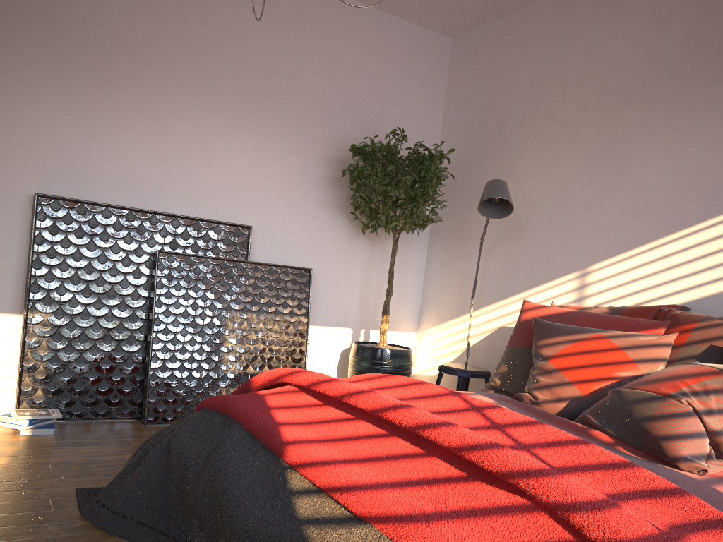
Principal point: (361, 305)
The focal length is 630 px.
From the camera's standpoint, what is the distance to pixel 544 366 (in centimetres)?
269

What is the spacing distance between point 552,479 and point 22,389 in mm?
3075

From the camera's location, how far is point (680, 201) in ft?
10.4

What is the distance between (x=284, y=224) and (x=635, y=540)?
11.3 feet

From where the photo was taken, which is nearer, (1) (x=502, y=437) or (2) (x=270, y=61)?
(1) (x=502, y=437)

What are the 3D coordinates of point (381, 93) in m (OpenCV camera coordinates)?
(0.15, -1.54, 4.55)

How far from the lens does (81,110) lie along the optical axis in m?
3.53

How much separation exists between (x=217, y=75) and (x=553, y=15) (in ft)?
7.09

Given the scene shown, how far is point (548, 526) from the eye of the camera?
1.21 meters

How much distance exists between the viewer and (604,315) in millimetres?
2961

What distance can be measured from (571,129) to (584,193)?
426 mm

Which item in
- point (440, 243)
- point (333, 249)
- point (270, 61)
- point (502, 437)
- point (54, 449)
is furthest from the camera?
point (440, 243)

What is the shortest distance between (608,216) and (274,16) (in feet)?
8.08

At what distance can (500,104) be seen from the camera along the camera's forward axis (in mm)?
4326

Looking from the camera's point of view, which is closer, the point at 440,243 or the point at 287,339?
the point at 287,339

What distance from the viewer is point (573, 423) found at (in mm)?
2296

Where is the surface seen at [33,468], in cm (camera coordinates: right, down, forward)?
(-142, 71, 270)

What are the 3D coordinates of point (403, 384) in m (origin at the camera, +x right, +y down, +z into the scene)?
(0.15, 0.29, 2.24)

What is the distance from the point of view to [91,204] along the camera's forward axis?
3.53 meters

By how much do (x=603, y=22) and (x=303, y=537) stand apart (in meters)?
3.48

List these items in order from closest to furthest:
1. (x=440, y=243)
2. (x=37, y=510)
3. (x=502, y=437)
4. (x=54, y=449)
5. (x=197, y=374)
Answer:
(x=502, y=437) < (x=37, y=510) < (x=54, y=449) < (x=197, y=374) < (x=440, y=243)

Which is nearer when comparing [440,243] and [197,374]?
[197,374]

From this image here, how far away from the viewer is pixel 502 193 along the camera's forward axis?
3357mm
